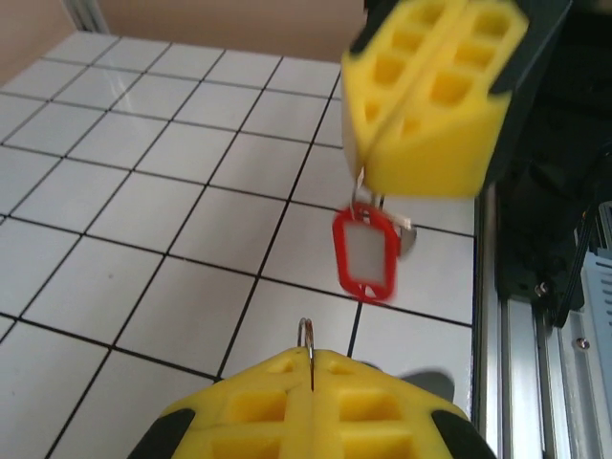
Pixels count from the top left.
Depth comparison between the spot at pixel x=37, y=93 and the spot at pixel x=55, y=409: which is farther?
Options: the spot at pixel x=37, y=93 | the spot at pixel x=55, y=409
the spot at pixel x=37, y=93

For the log: distance between the spot at pixel x=506, y=165 and the key at pixel x=365, y=251?
Options: 6.0 centimetres | 13.1 centimetres | 28.6 centimetres | 62.5 centimetres
6.0 centimetres

Can you measure the spot at pixel x=421, y=352 to the spot at pixel x=260, y=396?
Options: 27.6 centimetres | 56.2 centimetres
27.6 centimetres

How far is the key at pixel x=365, y=251 from me, looking through this camera?
Options: 24.7 centimetres | 5.5 centimetres | 11.7 centimetres | 2.6 centimetres
11.7 centimetres

Which one is farther, camera-wise: the spot at pixel x=421, y=352 or the spot at pixel x=260, y=396?
Options: the spot at pixel x=421, y=352 | the spot at pixel x=260, y=396
the spot at pixel x=421, y=352

